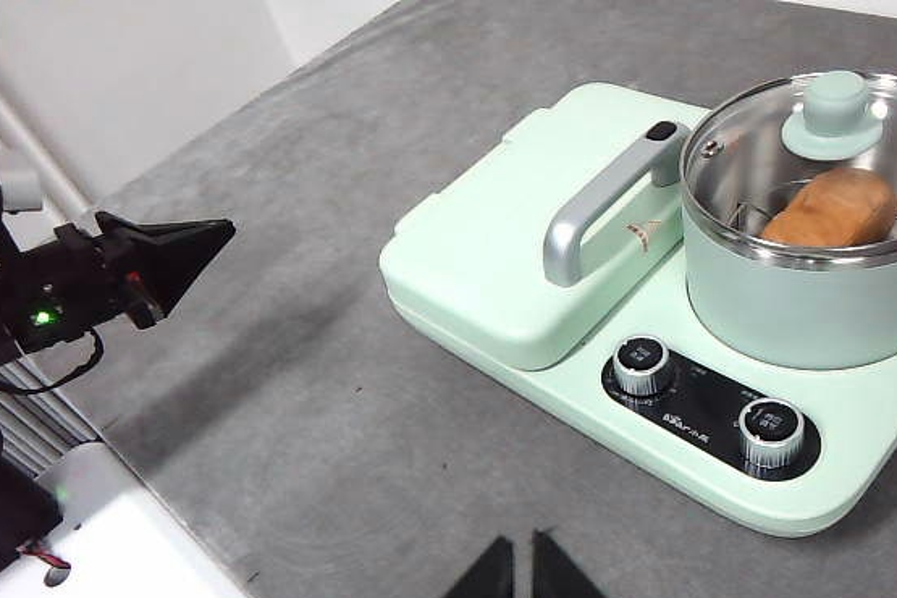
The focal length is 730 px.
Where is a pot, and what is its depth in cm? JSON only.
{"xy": [808, 307], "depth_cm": 38.6}
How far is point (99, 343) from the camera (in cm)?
62.0
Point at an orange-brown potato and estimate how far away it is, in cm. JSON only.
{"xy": [846, 209], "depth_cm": 38.4}
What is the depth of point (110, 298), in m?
0.465
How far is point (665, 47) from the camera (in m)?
0.790
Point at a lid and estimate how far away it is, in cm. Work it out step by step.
Location: (787, 130)
Edges: (829, 73), (845, 265)
Apparent size = √((845 − 829)² + (265 − 73)²) = 193 px
True size ≈ 10.3 cm
Depth = focal length × true size / apparent size = 730 × 10.3 / 193 = 39.0 cm
